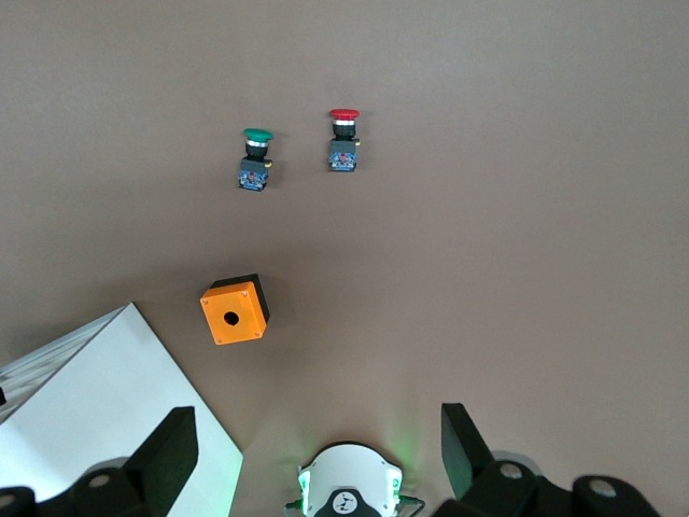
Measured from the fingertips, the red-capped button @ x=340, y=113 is 44.5 cm away.
